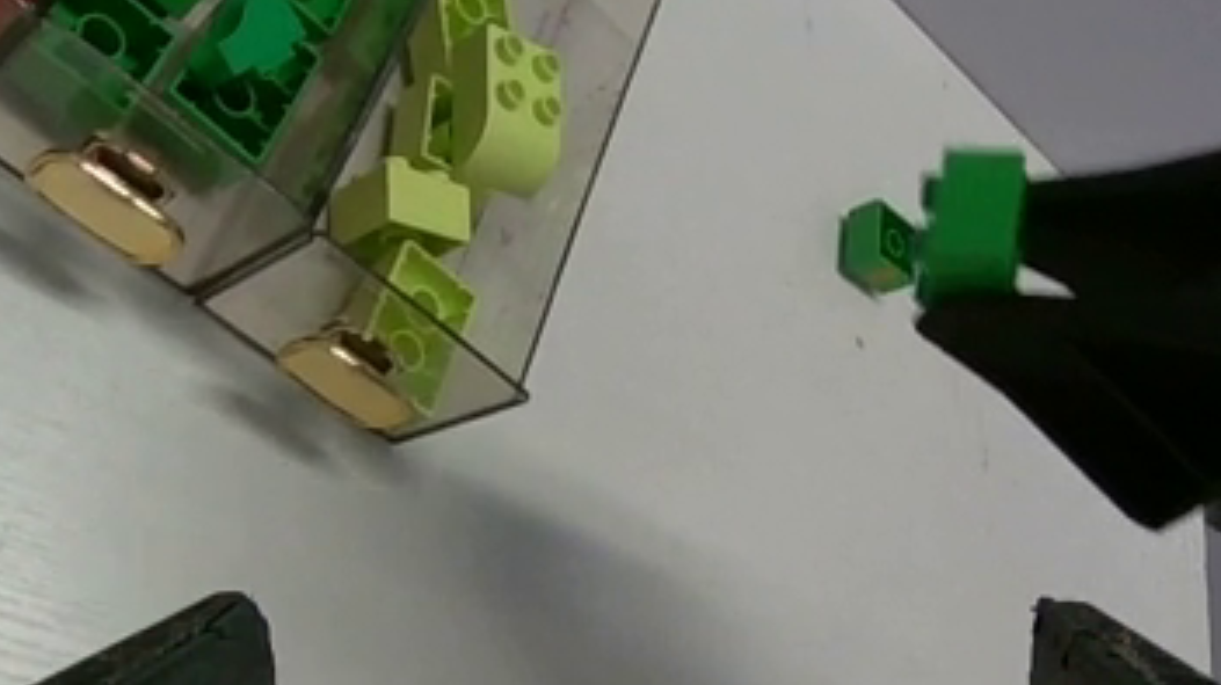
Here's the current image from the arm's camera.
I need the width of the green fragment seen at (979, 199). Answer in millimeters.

About 22 millimeters.

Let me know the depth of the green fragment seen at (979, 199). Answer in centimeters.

Looks like 32.8 centimeters.

